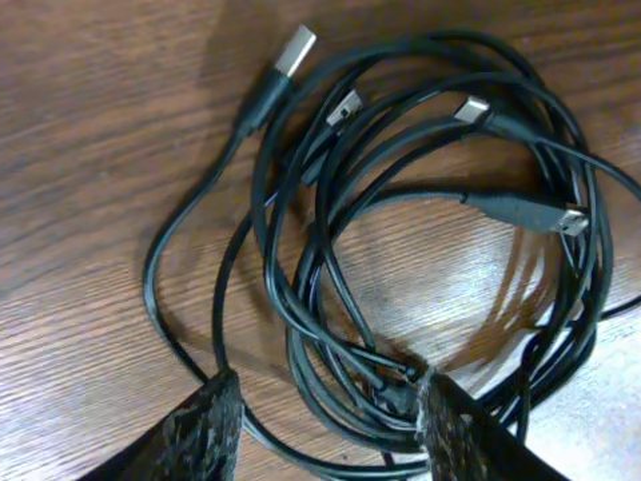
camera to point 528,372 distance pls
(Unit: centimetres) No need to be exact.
17 cm
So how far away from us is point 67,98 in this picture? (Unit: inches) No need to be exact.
5 in
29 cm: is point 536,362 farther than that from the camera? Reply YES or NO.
NO
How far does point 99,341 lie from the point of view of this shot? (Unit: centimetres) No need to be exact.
13 cm
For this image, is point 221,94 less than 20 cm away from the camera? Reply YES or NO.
YES
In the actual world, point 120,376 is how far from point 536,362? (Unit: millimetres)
151 mm
